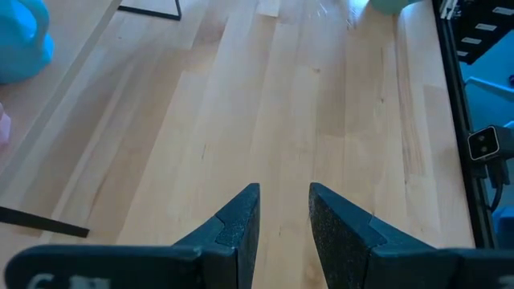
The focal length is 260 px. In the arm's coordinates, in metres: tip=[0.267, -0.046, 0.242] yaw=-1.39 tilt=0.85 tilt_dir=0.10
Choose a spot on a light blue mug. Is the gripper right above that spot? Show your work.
Light blue mug: at (26, 40)
Going straight down, the gripper lands at: (249, 256)
Offset right in the picture ≈ -0.206 m
Offset up in the picture ≈ 0.151 m
Picture right, in the arm's axes = (cos(yaw), sin(yaw)) = (cos(-1.39), sin(-1.39)) = (0.180, -0.984)
Picture up, in the arm's axes = (-sin(yaw), cos(yaw)) = (0.984, 0.180)
Move = offset right × picture right + offset up × picture up = -0.206 × (0.180, -0.984) + 0.151 × (0.984, 0.180) = (0.112, 0.230) m
New position = tip + move = (0.267, -0.046) + (0.112, 0.230) = (0.379, 0.184) m
Length of the move = √(0.112² + 0.230²) = 0.256 m
Lined up (within 0.02 m)? 0.256 ≥ 0.02, so no
